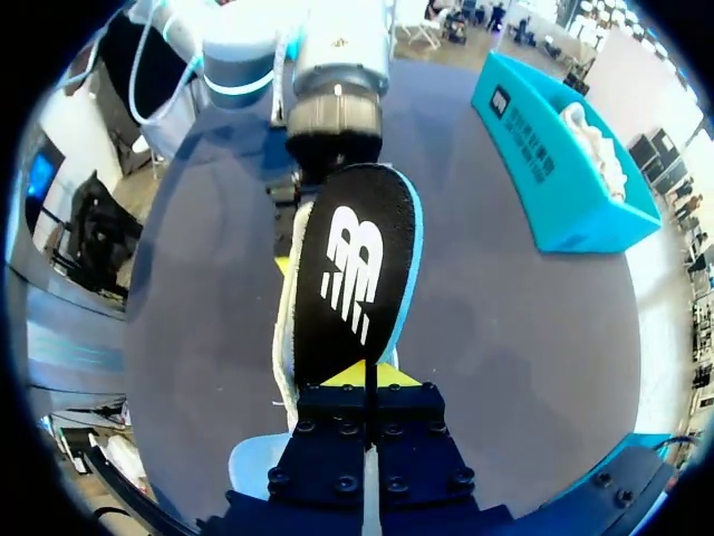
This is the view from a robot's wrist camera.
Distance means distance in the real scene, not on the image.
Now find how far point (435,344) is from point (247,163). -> Around 36.6 cm.
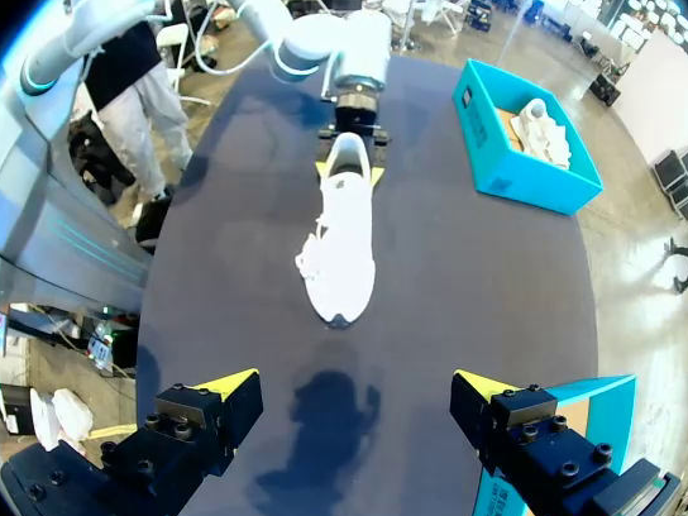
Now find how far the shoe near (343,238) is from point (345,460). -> Around 33.9 cm.
